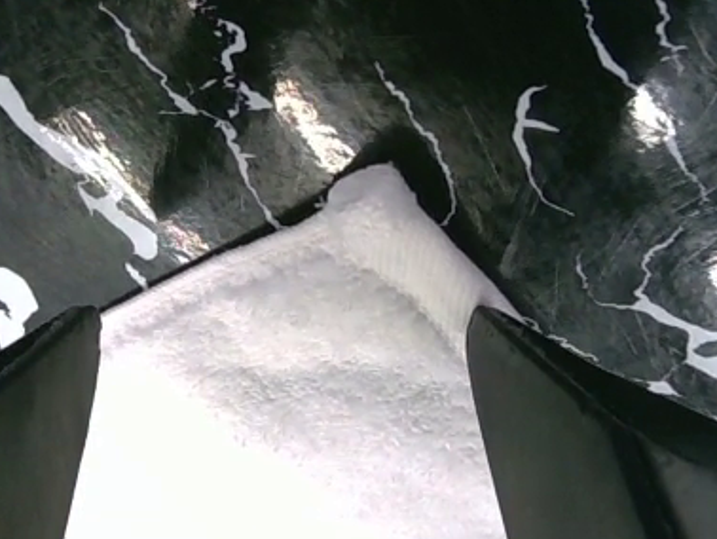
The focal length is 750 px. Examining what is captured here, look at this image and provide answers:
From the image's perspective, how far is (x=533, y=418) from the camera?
114 mm

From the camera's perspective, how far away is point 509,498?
12.7 cm

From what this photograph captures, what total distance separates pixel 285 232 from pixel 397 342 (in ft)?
0.114

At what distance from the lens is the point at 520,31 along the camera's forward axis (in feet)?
0.384

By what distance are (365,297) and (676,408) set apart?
7.0 centimetres

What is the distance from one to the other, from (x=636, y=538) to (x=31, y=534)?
0.082 metres

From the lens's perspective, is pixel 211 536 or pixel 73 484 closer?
pixel 73 484

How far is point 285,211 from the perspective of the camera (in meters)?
0.148

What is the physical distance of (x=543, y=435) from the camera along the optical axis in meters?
0.110

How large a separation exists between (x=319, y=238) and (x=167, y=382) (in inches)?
2.49

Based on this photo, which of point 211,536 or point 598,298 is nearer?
point 598,298

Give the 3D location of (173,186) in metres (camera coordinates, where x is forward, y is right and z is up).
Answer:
(0.147, -0.037, 0.017)

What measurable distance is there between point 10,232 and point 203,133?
0.058m

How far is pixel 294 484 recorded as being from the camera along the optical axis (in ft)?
0.663

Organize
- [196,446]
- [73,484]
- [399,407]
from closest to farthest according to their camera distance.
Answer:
[73,484] → [399,407] → [196,446]

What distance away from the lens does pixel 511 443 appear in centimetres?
12.6

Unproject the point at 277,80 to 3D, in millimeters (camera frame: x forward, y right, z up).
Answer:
(128, -14, 33)

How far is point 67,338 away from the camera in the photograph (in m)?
0.124

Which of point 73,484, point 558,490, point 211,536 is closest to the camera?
point 558,490

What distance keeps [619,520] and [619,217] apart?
6.6cm

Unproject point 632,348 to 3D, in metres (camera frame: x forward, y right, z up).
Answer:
(0.160, 0.056, -0.016)

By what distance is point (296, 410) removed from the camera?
7.16 inches
